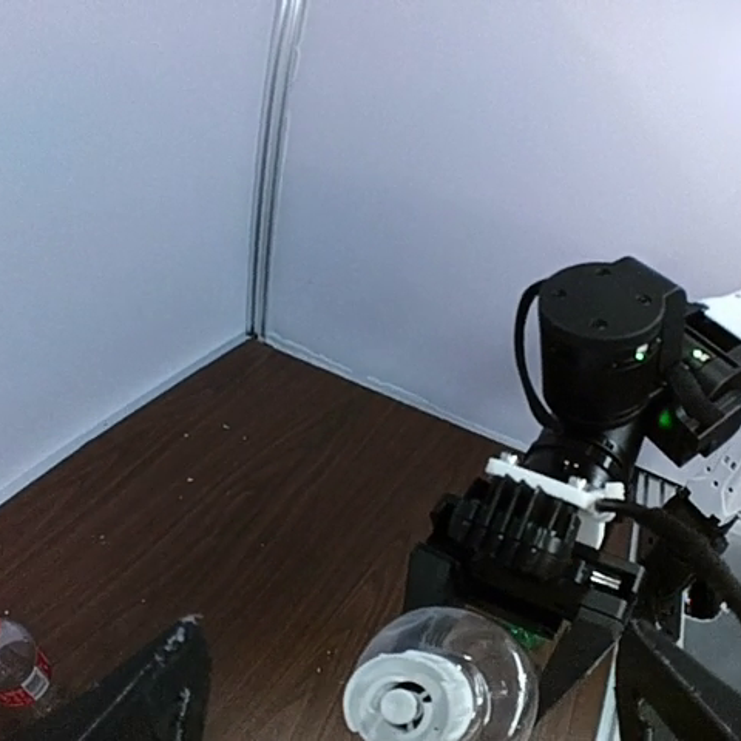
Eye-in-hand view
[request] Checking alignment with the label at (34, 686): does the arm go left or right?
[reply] Left
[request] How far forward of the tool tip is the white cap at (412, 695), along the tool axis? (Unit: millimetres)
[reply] Approx. 19 mm
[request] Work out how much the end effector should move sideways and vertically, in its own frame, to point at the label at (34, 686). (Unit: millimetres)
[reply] Left: 285 mm, down: 236 mm
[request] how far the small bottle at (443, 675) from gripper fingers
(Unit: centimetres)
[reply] Approx. 4.7 cm
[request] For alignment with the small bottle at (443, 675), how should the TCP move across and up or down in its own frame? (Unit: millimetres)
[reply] Right: 9 mm, down: 41 mm
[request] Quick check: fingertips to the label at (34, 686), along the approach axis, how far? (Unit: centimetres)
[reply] Approx. 9.4 cm
